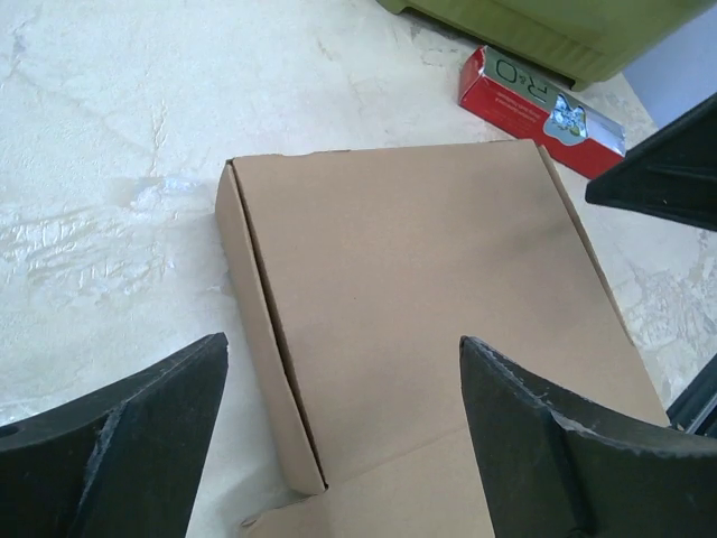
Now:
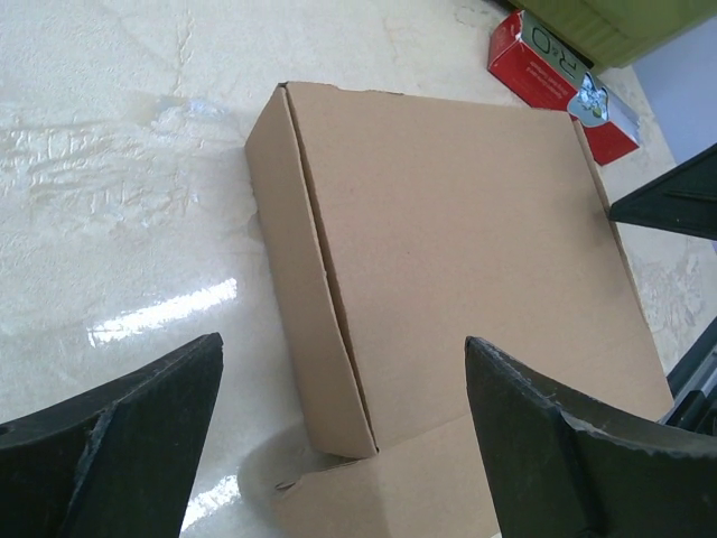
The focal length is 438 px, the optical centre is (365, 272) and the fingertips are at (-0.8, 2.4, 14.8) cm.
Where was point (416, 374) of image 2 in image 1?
[366, 412]
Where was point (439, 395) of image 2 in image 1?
[391, 430]
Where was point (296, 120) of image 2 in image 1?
[242, 191]
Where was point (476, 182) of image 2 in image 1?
[427, 222]
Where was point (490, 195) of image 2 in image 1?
[442, 233]
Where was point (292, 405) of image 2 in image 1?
[266, 444]
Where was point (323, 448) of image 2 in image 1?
[289, 484]
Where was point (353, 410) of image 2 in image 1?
[303, 450]
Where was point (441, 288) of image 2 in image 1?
[391, 328]
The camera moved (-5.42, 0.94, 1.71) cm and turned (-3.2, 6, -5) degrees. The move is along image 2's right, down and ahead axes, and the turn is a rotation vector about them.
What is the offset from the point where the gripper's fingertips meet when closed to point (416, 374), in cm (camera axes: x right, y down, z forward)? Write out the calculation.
In image 1: (366, 412)
Lens distortion: small
Corrected for the turn = (366, 412) rotated by (3.2, -6, 5) degrees = (309, 384)
Parallax in x = 309 − 416 = -107 px
Pixels from centre = 309 − 365 = -56 px
Depth = (focal length × move right − pixels from centre × move ahead) / parallax = (438 × (-5.42) − (-56) × 1.71) / (-107) = (-2373.96 − (-95.76)) / (-107) = -2278.2 / (-107) = 21.3 cm
Right of the camera = (x − centre x) × depth / focal length = (416 − 365) × 21.3 / 438 = 2.5 cm
Down from the camera = (y − centre y) × depth / focal length = (374 − 272) × 21.3 / 438 = 5.0 cm
Offset = (right, down, depth) − fingertips = (2.5, 5.0, 21.3) − (-0.8, 2.4, 14.8) = (3.3, 2.6, 6.5) cm
Would closing now pinch that exact spot? no
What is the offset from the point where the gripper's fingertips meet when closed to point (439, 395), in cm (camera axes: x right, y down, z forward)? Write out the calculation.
In image 1: (391, 430)
Lens distortion: small
Corrected for the turn = (391, 430) rotated by (3.2, -6, 5) degrees = (332, 403)
Parallax in x = 332 − 439 = -107 px
Pixels from centre = 332 − 365 = -33 px
Depth = (focal length × move right − pixels from centre × move ahead) / parallax = (438 × (-5.42) − (-33) × 1.71) / (-107) = (-2373.96 − (-56.43)) / (-107) = -2317.53 / (-107) = 21.7 cm
Right of the camera = (x − centre x) × depth / focal length = (439 − 365) × 21.7 / 438 = 3.7 cm
Down from the camera = (y − centre y) × depth / focal length = (395 − 272) × 21.7 / 438 = 6.1 cm
Offset = (right, down, depth) − fingertips = (3.7, 6.1, 21.7) − (-0.8, 2.4, 14.8) = (4.5, 3.7, 6.9) cm
Would closing now pinch that exact spot? no
